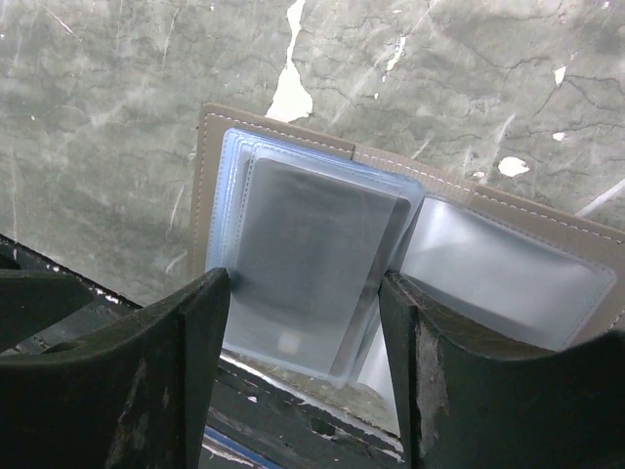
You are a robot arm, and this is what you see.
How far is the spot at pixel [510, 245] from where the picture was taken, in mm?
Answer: Somewhere near 125mm.
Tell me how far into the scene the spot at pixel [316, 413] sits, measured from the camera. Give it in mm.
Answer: 193mm or so.
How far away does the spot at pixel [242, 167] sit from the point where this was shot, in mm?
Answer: Looks like 134mm.
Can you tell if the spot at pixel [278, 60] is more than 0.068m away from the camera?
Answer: Yes
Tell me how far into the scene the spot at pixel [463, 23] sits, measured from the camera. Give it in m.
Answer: 0.115m, roughly.
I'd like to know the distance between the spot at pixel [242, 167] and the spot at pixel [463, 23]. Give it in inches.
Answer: Best guess: 3.3in.
